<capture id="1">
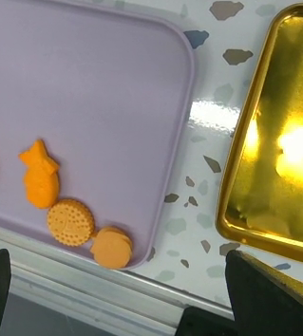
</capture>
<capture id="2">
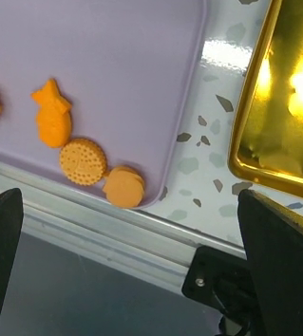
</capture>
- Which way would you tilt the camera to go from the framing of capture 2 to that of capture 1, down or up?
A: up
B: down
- A
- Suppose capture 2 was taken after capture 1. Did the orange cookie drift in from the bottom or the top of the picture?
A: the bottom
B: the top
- A
